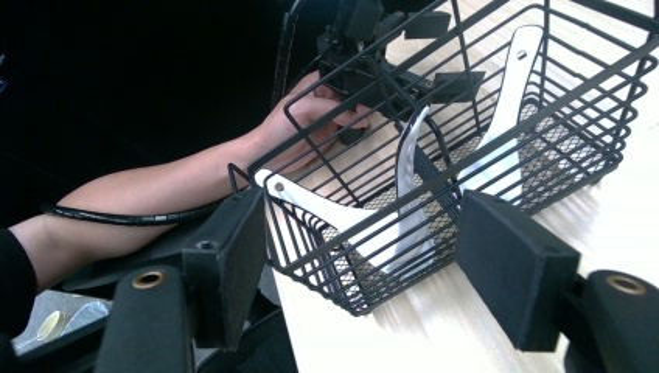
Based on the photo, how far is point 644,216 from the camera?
0.713 ft

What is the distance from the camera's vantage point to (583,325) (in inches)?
2.42

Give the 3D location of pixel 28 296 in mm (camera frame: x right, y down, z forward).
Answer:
(-291, 107, 326)

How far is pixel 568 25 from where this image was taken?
31.9 cm

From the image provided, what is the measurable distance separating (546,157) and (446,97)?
0.092 metres

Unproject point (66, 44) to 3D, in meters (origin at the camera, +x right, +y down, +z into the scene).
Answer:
(-0.703, -0.380, 0.896)

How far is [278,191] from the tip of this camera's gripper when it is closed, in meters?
0.125

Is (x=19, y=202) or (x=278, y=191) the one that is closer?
(x=278, y=191)

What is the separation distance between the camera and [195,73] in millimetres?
1057

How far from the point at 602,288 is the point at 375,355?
0.216m

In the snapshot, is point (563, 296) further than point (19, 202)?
No

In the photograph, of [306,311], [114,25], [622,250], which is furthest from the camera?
[114,25]

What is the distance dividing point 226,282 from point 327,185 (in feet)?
0.898

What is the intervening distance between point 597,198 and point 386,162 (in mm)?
165

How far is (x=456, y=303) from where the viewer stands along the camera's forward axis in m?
0.241

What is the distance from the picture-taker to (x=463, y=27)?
0.640 feet

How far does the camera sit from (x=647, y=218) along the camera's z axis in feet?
0.709

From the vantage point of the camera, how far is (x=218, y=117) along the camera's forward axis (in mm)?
1215

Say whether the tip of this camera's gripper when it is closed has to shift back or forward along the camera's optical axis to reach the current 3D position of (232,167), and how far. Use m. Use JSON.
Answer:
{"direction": "forward", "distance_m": 0.086}

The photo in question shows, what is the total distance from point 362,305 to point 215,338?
0.183 metres

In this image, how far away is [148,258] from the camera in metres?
0.355

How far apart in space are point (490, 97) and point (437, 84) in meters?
0.091

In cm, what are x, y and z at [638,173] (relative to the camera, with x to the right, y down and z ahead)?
(21.3, -0.9, 23.1)

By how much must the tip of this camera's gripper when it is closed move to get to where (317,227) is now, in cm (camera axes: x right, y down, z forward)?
(-1.8, 2.8, 17.3)

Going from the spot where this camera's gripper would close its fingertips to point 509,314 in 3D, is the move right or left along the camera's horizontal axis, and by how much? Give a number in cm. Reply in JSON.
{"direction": "right", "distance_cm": 3.2}

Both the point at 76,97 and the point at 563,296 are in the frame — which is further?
the point at 76,97

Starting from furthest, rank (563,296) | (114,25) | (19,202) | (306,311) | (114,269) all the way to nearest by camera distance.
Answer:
(19,202) > (114,25) > (114,269) > (306,311) > (563,296)
